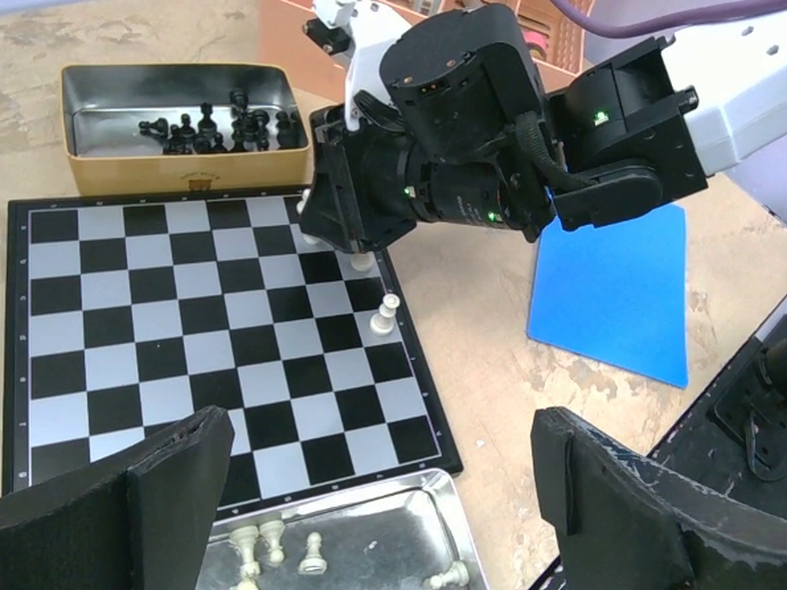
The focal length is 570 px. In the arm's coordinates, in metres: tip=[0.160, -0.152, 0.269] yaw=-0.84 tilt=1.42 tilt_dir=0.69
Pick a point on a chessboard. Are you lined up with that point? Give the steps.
Chessboard: pixel (181, 310)
Spot straight below the gripper: (305, 583)
Error right in the picture ~ -0.110 m
Error up in the picture ~ 0.177 m
Picture right, in the arm's axes = (cos(yaw), sin(yaw)) = (cos(-0.84), sin(-0.84)) = (0.667, -0.745)
Picture up, in the arm's axes = (-sin(yaw), cos(yaw)) = (0.745, 0.667)
Move = error right * picture right + error up * picture up = -0.110 * (0.667, -0.745) + 0.177 * (0.745, 0.667) = (0.058, 0.200) m
Goal = tip + move = (0.160, -0.152) + (0.058, 0.200) = (0.218, 0.048) m
Distance to move = sqrt(0.058**2 + 0.200**2) = 0.208 m
Lined up (within 0.02 m)? 0.208 >= 0.02, so no
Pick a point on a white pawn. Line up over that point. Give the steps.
White pawn: pixel (384, 318)
Spot straight below the gripper: (305, 583)
Error right in the picture ~ 0.038 m
Error up in the picture ~ 0.185 m
Picture right, in the arm's axes = (cos(yaw), sin(yaw)) = (cos(-0.84), sin(-0.84)) = (0.667, -0.745)
Picture up, in the arm's axes = (-sin(yaw), cos(yaw)) = (0.745, 0.667)
Move = error right * picture right + error up * picture up = 0.038 * (0.667, -0.745) + 0.185 * (0.745, 0.667) = (0.163, 0.095) m
Goal = tip + move = (0.160, -0.152) + (0.163, 0.095) = (0.323, -0.057) m
Distance to move = sqrt(0.163**2 + 0.095**2) = 0.189 m
Lined up before the move (within 0.02 m)? 0.189 >= 0.02, so no
